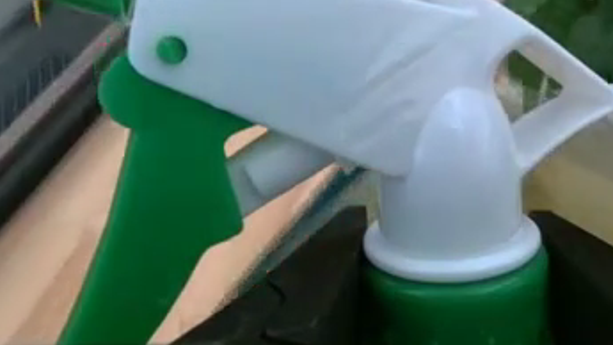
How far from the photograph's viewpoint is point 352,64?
82 millimetres

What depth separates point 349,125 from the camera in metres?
0.085

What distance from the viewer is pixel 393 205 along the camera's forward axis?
8.6cm

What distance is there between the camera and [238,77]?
86 millimetres

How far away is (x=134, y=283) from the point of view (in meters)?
0.105

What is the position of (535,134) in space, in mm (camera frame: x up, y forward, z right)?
(6, 94, 39)

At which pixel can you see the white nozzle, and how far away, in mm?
(342, 27), 81 mm

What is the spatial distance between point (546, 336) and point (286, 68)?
2.20 inches

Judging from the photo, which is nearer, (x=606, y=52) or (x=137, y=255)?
(x=137, y=255)

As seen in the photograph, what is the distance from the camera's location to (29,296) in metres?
0.297

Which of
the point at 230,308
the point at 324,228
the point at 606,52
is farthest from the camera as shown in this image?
the point at 606,52

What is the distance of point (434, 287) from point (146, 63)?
0.052 meters

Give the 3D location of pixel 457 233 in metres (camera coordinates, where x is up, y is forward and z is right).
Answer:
(-0.009, 0.082, 0.022)

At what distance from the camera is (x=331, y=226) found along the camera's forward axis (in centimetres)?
9.8

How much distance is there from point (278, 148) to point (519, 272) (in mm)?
43

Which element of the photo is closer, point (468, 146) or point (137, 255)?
point (468, 146)

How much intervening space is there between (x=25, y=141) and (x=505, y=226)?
0.997 ft

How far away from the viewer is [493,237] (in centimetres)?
8.2
